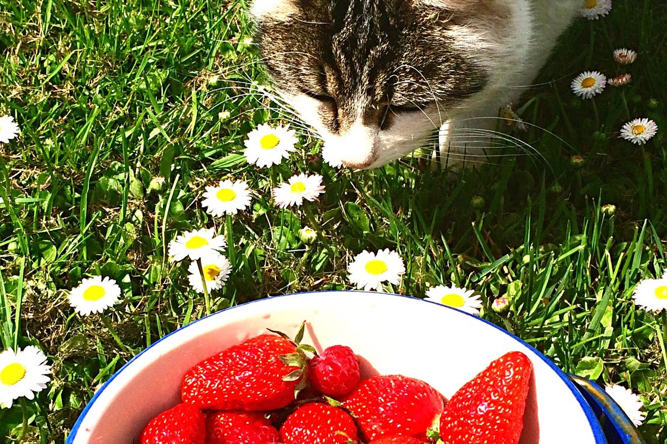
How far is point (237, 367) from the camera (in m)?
0.414
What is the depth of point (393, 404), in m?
0.415
